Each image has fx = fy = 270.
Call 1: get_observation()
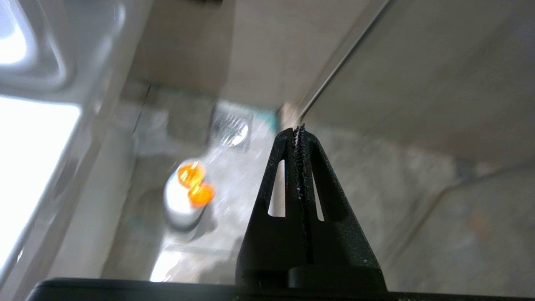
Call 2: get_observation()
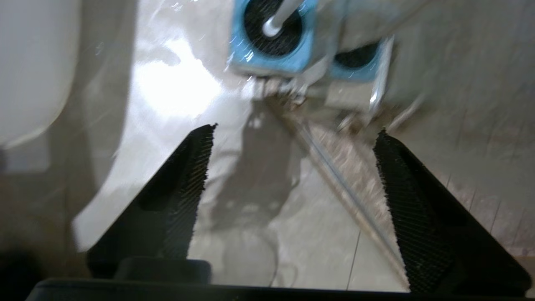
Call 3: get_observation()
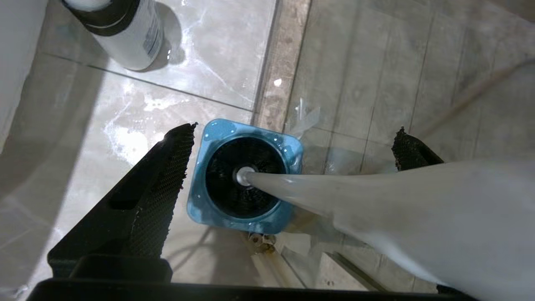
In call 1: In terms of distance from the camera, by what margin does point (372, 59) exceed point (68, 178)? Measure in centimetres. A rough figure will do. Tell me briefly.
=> Point (372, 59) is 41cm farther back.
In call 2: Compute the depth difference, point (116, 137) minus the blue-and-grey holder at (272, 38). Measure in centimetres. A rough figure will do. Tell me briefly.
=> My estimate is 14cm.
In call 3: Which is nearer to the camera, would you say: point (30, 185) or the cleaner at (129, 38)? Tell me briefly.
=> The cleaner at (129, 38) is in front.
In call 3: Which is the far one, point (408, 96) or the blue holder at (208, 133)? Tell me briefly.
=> Point (408, 96) lies farther out.
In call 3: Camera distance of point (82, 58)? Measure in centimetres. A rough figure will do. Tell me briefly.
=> 40cm.
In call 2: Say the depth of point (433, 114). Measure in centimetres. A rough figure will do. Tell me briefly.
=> I'd say 57cm.
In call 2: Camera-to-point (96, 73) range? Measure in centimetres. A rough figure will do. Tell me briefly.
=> The depth is 48cm.
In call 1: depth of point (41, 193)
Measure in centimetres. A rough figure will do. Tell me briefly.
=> Roughly 16cm.
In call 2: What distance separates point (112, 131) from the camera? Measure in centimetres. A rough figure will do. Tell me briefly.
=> 49cm, roughly.
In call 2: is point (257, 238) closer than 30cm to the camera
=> No.
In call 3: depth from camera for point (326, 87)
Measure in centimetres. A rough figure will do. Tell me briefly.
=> The depth is 47cm.
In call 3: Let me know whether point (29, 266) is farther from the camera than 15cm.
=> Yes.
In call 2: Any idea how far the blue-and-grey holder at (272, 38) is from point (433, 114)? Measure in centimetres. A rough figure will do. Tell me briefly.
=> roughly 42cm
